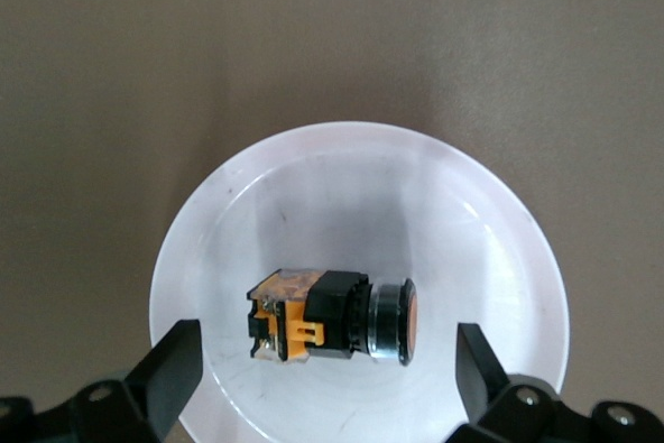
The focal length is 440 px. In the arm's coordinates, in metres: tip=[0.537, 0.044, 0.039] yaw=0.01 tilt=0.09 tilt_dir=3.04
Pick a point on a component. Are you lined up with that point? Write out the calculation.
Component: pixel (307, 313)
Going straight down, the gripper lands at: (335, 327)
Offset right in the image ≈ -0.012 m
Offset up in the image ≈ 0.004 m
Image right, in the arm's axes = (cos(yaw), sin(yaw)) = (cos(0.01), sin(0.01)) = (1.000, 0.010)
Image up, in the arm's axes = (-sin(yaw), cos(yaw)) = (-0.010, 1.000)
Move = offset right × image right + offset up × image up = -0.012 × (1.000, 0.010) + 0.004 × (-0.010, 1.000) = (-0.012, 0.004) m
New position = tip + move = (0.537, 0.044) + (-0.012, 0.004) = (0.525, 0.048) m
Length of the move = √((-0.012)² + 0.004²) = 0.013 m
Lined up (within 0.02 m)? 0.013 < 0.02, so yes
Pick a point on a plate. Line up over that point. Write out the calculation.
Plate: pixel (379, 201)
Going straight down, the gripper lands at: (335, 327)
Offset right in the image ≈ 0.015 m
Offset up in the image ≈ 0.044 m
Image right, in the arm's axes = (cos(yaw), sin(yaw)) = (cos(0.01), sin(0.01)) = (1.000, 0.010)
Image up, in the arm's axes = (-sin(yaw), cos(yaw)) = (-0.010, 1.000)
Move = offset right × image right + offset up × image up = 0.015 × (1.000, 0.010) + 0.044 × (-0.010, 1.000) = (0.015, 0.044) m
New position = tip + move = (0.537, 0.044) + (0.015, 0.044) = (0.552, 0.088) m
Length of the move = √(0.015² + 0.044²) = 0.046 m
Already lined up (within 0.02 m)? 0.046 ≥ 0.02, so no
